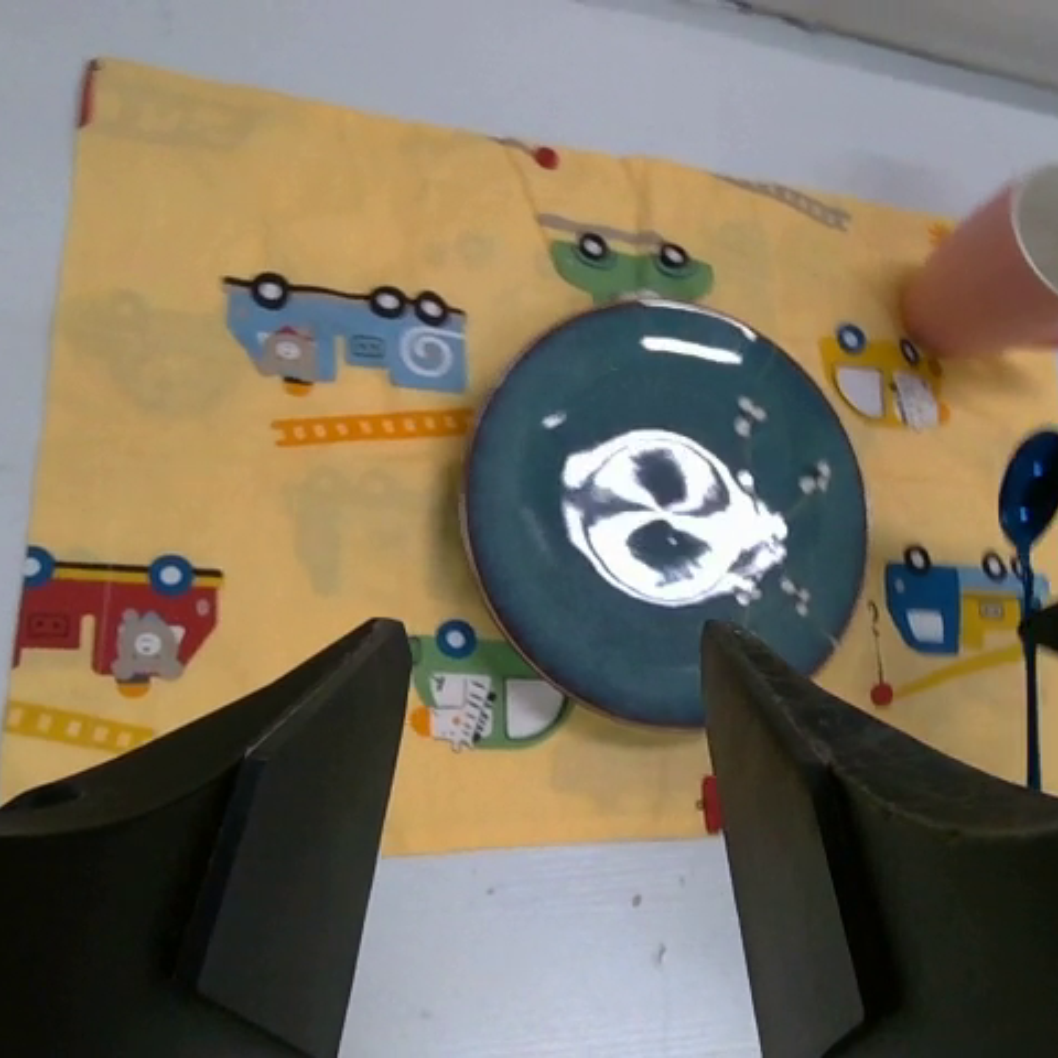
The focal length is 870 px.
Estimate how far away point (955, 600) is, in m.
0.489
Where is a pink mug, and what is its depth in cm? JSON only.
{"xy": [1043, 254], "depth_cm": 46.6}
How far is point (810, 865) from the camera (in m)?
0.080
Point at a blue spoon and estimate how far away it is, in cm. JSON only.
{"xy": [1039, 472], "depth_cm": 39.1}
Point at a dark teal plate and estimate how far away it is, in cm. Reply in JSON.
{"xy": [666, 486], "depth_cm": 44.2}
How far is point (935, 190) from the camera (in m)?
0.547
